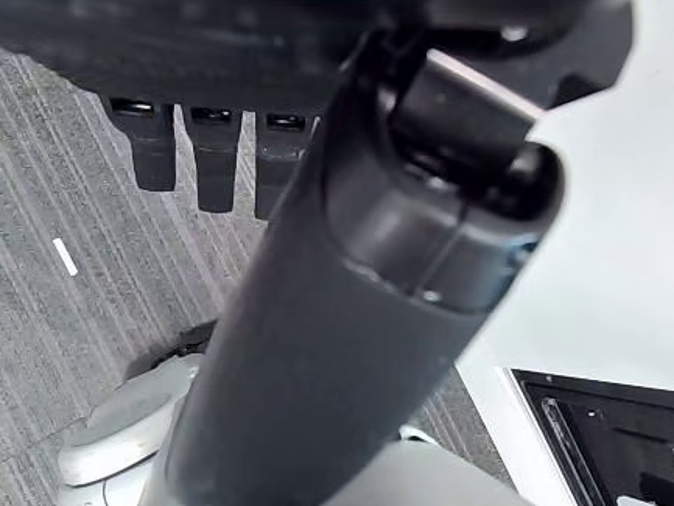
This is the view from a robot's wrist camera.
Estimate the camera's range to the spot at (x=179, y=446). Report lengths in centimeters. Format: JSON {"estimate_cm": 8.4}
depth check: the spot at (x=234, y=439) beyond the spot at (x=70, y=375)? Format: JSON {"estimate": false}
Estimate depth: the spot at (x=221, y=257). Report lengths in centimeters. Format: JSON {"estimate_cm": 64.6}
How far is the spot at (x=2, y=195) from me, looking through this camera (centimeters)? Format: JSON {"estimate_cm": 54.8}
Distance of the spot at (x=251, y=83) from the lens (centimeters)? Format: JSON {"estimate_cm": 6.6}
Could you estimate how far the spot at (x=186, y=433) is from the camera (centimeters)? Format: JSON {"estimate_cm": 8.1}
